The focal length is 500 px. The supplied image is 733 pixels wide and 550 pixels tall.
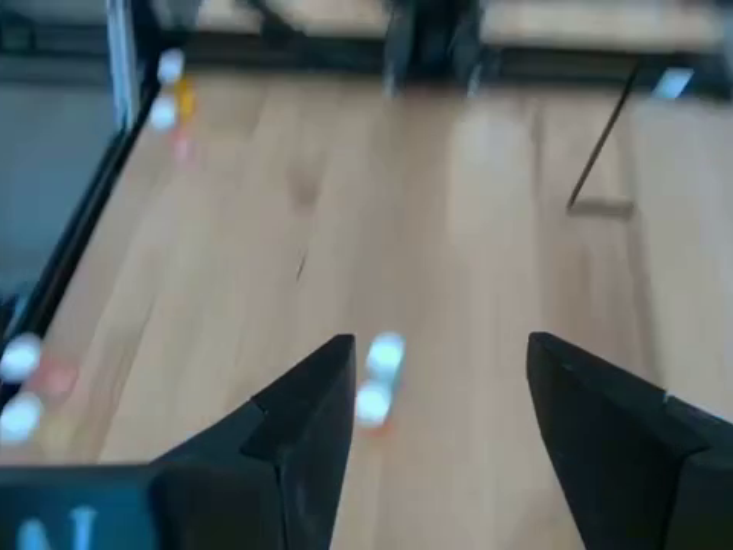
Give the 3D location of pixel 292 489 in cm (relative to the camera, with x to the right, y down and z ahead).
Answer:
(-1.0, 2.9, 6.6)

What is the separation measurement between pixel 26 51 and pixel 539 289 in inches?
29.43

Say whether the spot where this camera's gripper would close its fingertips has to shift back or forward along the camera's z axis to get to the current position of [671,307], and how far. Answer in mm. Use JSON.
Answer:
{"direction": "forward", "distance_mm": 194}

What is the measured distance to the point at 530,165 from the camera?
1.839ft

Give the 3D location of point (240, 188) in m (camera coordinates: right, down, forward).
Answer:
(-0.143, -0.099, 0.574)

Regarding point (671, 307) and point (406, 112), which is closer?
point (671, 307)

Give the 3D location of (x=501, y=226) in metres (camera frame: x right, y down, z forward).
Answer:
(0.147, -0.052, 0.520)

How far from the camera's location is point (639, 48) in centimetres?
63.6

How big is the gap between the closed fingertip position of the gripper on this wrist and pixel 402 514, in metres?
0.33

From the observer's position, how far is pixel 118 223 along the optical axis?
561 mm

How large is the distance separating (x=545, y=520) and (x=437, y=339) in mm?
175

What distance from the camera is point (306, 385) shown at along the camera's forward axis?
7.9 cm

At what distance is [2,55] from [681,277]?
0.86 metres

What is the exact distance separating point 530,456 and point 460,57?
480mm

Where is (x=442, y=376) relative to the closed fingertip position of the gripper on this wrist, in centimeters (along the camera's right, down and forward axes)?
(5.0, 7.5, 33.5)

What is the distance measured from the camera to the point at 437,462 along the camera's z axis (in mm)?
406

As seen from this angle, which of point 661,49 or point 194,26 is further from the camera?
point 194,26

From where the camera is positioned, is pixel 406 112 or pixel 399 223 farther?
pixel 406 112

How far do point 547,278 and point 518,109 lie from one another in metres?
0.25

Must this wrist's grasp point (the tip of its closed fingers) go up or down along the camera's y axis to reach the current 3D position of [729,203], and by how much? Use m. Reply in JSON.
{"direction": "up", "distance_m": 0.070}

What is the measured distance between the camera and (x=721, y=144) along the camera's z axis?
365mm

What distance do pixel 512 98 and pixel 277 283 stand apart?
384 mm

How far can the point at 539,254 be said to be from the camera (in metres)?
0.50

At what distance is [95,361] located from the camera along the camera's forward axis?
1.570 feet

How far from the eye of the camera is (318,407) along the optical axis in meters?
0.07

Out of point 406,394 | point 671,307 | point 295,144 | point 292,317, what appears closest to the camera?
point 671,307

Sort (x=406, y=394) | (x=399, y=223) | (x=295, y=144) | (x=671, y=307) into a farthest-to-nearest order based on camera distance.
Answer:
(x=295, y=144) > (x=399, y=223) > (x=406, y=394) > (x=671, y=307)
